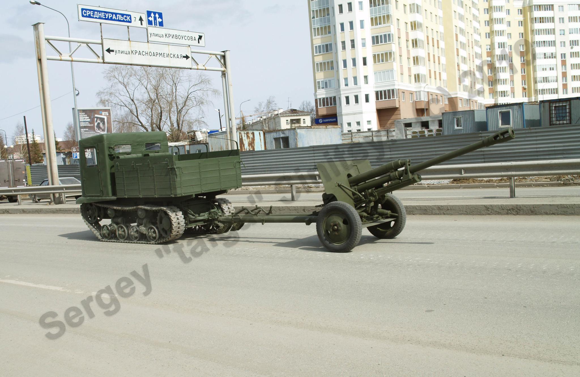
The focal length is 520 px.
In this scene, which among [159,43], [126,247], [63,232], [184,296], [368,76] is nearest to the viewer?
[184,296]

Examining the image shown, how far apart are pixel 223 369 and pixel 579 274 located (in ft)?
14.6

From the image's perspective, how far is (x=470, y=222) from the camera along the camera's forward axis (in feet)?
34.7

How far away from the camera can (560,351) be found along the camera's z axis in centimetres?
415

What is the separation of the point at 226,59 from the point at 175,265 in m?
18.6

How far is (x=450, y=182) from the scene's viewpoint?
22000mm

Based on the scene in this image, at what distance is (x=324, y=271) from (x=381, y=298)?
1552 mm

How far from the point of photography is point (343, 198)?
8539 mm

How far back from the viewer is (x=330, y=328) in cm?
505

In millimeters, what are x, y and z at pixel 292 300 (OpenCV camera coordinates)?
(32, 1308, 6090)

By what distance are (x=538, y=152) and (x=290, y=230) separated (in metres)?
16.1

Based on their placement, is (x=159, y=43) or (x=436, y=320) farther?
(x=159, y=43)

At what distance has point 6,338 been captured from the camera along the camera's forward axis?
550cm

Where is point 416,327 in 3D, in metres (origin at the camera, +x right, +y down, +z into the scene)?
(1.19, 1.31, 4.89)

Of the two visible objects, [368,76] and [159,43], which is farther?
[368,76]

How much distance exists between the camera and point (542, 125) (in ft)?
124

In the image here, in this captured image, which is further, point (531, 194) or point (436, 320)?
point (531, 194)

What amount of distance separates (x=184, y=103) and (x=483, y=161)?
148ft

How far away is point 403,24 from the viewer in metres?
75.8

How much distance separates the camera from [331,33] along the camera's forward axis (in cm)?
7581

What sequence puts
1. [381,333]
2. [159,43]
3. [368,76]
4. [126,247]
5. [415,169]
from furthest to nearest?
[368,76], [159,43], [126,247], [415,169], [381,333]

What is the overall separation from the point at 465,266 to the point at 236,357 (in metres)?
3.76

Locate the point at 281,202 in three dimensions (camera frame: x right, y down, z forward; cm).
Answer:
(-24, 41, 1530)
